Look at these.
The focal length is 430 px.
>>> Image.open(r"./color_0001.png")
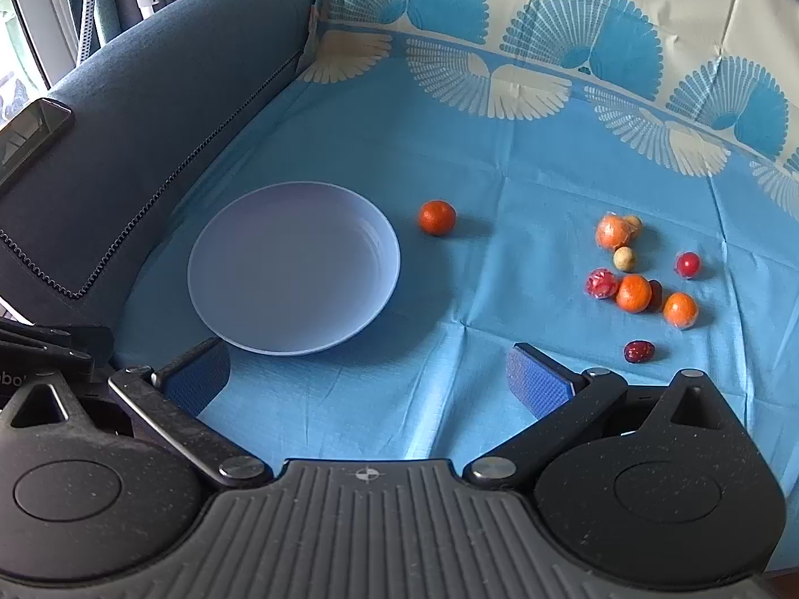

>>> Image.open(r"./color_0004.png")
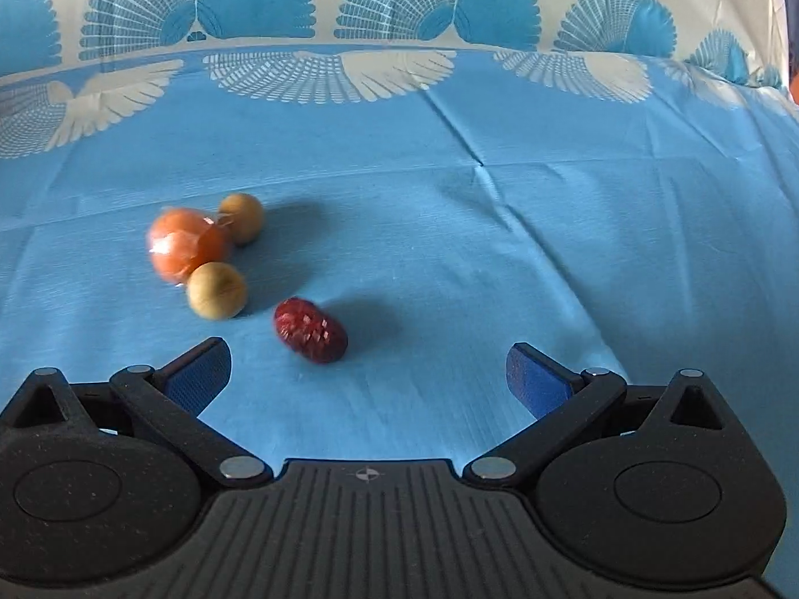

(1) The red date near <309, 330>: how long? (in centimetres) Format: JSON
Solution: {"estimate_cm": 3.4}
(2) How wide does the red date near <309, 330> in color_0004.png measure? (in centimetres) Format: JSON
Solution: {"estimate_cm": 2.0}
